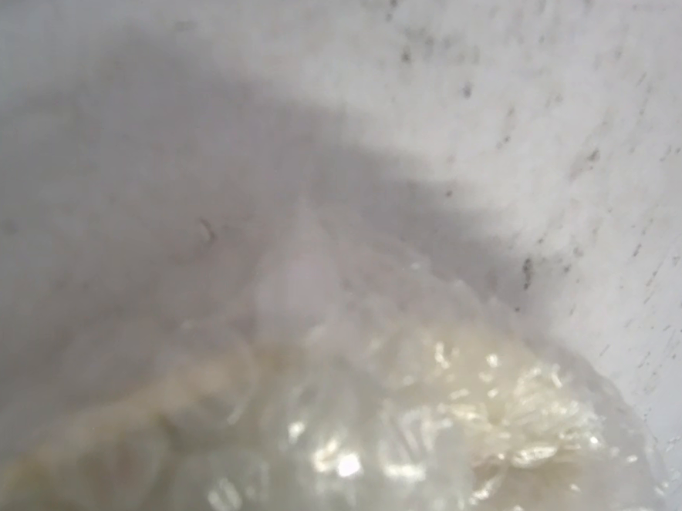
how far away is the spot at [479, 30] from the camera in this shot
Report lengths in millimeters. I'd estimate 72 millimeters.
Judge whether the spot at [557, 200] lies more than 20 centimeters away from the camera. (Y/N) N
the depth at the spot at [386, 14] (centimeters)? 6.4 centimeters, roughly.
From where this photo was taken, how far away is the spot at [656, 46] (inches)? The depth is 3.6 inches.
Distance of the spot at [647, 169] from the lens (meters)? Close to 0.107 meters.
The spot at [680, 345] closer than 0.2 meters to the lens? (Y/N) Y
